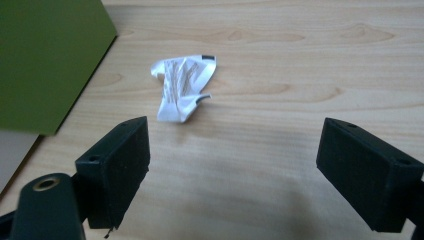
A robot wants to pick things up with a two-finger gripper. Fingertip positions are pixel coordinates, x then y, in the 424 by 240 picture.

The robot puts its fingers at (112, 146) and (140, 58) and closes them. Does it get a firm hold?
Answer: No

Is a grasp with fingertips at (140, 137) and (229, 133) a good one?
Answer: No

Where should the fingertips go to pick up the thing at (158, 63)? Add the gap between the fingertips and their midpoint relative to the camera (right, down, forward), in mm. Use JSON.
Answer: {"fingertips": [[156, 94], [217, 84]], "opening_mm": 46, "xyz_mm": [-18, -23, 160]}

